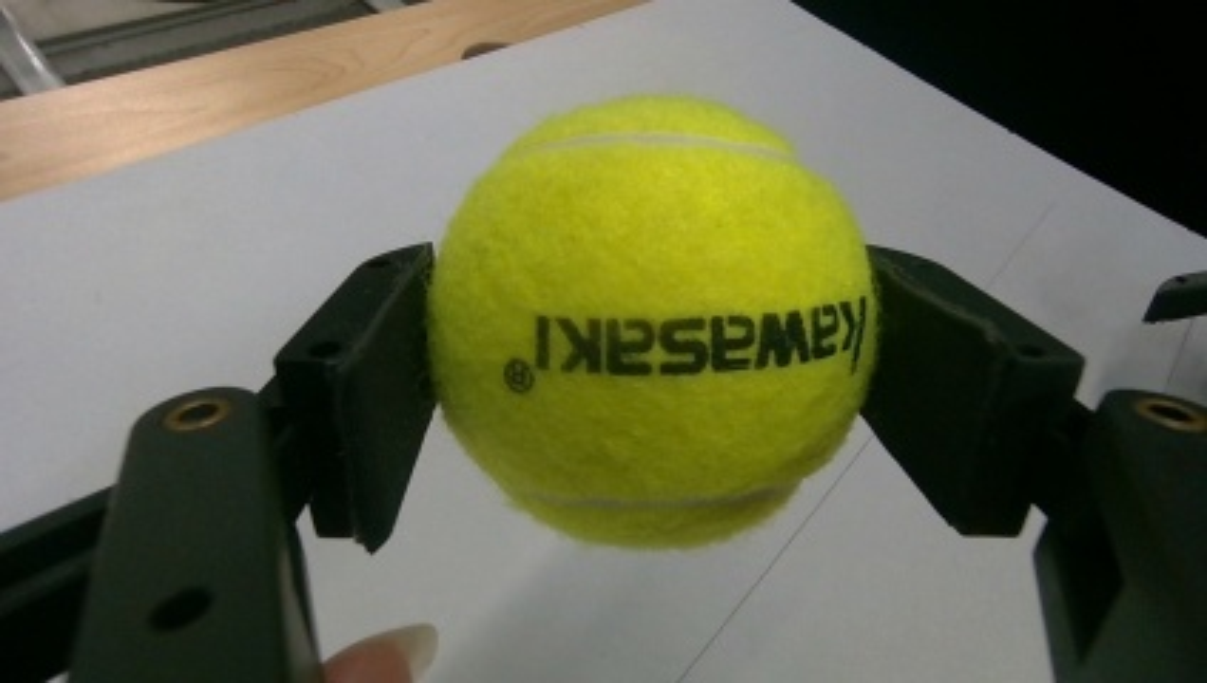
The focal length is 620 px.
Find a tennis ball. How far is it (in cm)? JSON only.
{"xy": [653, 314], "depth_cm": 6.2}
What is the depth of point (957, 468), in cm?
7.9
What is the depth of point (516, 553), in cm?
20.0
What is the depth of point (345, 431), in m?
0.071
